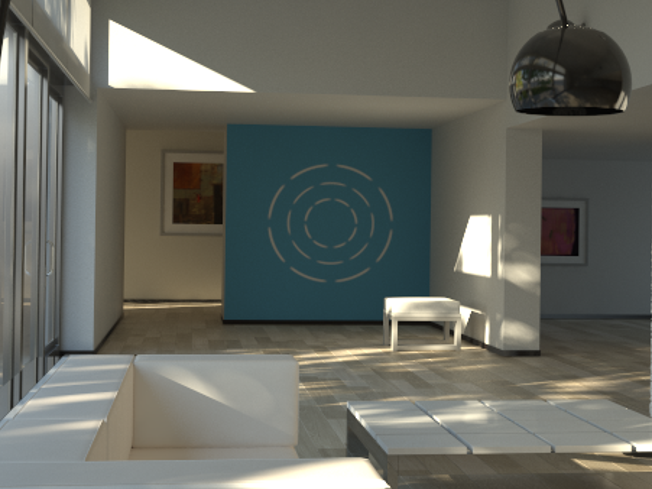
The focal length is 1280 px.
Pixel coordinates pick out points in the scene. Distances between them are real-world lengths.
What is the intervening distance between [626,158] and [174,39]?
6.69m

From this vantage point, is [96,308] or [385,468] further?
[96,308]

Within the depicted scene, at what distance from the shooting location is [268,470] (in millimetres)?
2329

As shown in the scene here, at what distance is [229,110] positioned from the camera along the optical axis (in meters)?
12.5

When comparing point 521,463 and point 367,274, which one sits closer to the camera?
point 521,463

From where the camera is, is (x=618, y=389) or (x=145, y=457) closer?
(x=145, y=457)

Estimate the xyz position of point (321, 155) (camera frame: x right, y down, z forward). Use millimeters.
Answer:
(-44, -985, 14185)

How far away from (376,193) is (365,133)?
672mm

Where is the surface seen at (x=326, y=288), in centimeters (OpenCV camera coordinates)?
(0, 49, 1422)

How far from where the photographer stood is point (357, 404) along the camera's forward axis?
5.71 meters

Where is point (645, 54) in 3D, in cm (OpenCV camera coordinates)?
(190, -113, 752)

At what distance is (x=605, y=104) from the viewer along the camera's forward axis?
2830 mm

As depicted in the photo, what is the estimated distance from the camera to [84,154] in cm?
1054

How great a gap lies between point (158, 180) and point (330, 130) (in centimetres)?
434

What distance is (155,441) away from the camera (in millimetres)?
4175

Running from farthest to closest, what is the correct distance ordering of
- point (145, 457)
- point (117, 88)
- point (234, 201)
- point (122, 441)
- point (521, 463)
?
point (234, 201) > point (117, 88) > point (521, 463) > point (145, 457) > point (122, 441)

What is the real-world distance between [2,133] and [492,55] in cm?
565

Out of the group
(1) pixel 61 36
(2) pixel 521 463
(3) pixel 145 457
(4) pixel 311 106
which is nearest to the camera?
(3) pixel 145 457

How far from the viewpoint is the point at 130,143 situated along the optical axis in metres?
17.8

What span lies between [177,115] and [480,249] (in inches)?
137

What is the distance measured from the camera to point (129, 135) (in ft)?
58.3

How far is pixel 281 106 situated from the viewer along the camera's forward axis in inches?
469

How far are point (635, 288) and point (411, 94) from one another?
6.07m
